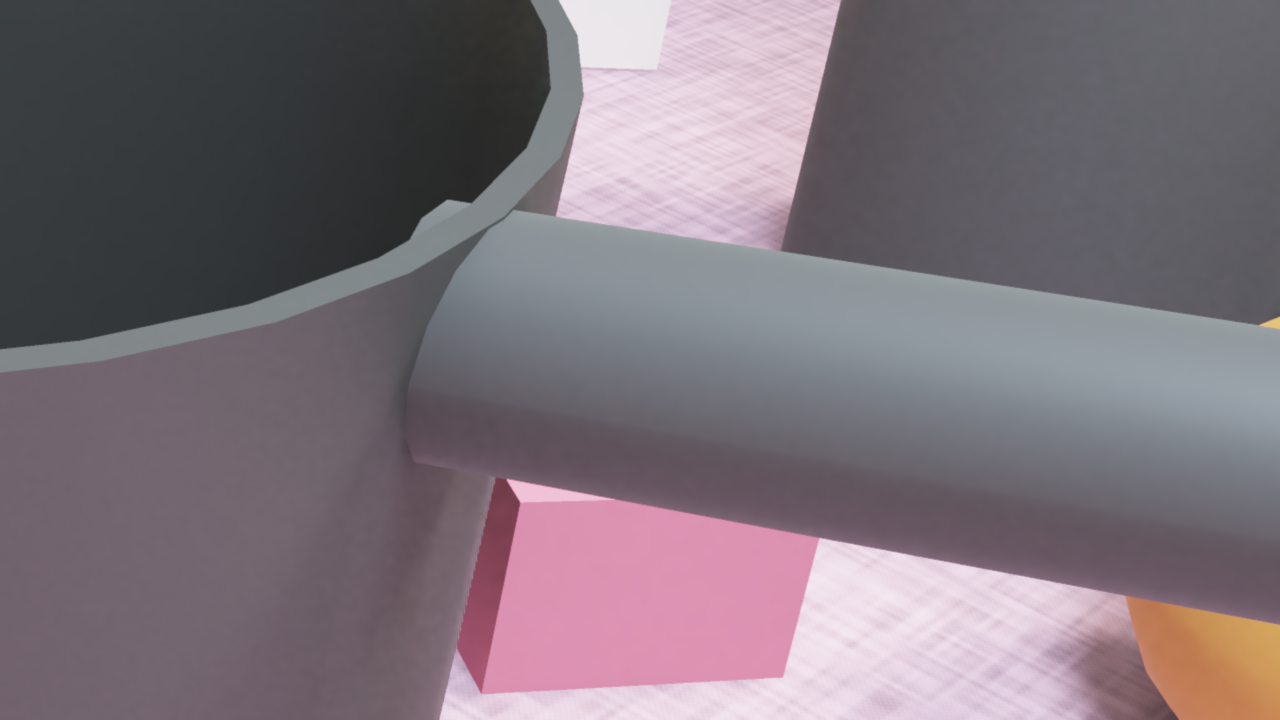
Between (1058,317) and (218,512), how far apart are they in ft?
0.209

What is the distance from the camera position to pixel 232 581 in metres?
0.216

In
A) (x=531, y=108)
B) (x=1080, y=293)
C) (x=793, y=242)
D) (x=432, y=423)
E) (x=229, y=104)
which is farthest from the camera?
(x=793, y=242)

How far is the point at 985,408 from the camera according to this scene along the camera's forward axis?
0.209m

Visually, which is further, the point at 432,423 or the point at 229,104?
the point at 229,104

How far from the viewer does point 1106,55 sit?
39.5 cm

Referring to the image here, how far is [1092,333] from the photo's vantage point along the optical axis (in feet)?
0.690

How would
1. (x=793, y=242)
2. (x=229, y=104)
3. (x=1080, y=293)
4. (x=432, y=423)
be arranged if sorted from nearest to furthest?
1. (x=432, y=423)
2. (x=229, y=104)
3. (x=1080, y=293)
4. (x=793, y=242)

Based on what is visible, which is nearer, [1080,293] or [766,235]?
[1080,293]

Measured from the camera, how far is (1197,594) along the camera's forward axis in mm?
209

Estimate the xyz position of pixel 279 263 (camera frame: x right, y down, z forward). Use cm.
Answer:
(-4.1, -1.1, 32.7)

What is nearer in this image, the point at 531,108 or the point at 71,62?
the point at 531,108

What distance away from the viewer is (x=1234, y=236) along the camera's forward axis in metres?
0.407

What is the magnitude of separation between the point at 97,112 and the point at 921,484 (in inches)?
6.16

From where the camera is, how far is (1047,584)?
15.29 inches

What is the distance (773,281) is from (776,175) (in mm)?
280

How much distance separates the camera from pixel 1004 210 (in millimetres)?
409

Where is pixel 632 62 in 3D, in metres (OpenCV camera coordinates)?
(-0.001, -0.055, 0.526)

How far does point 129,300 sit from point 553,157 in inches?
4.58

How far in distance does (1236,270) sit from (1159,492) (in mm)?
212

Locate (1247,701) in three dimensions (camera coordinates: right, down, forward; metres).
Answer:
(0.069, 0.039, 0.327)

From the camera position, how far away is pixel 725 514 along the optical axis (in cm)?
22.2
